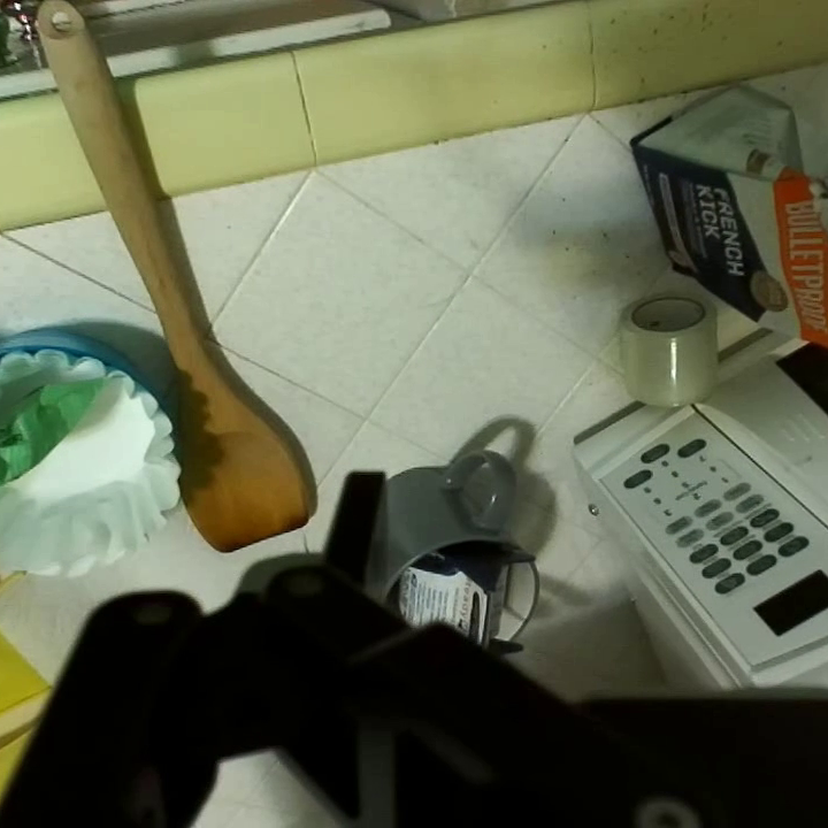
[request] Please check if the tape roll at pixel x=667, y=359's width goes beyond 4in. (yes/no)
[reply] no
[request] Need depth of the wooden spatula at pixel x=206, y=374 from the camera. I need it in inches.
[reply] 17.9in
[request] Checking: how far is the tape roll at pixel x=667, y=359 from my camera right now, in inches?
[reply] 19.8in
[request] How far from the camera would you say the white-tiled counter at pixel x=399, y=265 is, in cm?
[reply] 46.7cm
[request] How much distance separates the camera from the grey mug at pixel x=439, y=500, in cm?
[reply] 50.1cm
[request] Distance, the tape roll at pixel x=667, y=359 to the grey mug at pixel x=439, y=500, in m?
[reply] 0.160m
